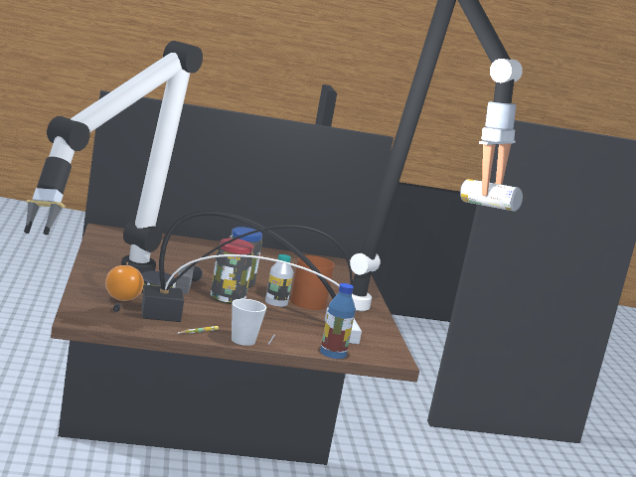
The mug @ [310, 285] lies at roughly 2.47 m from the camera.
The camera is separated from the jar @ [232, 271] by 2.40 m.
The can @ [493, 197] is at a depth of 2.29 m.
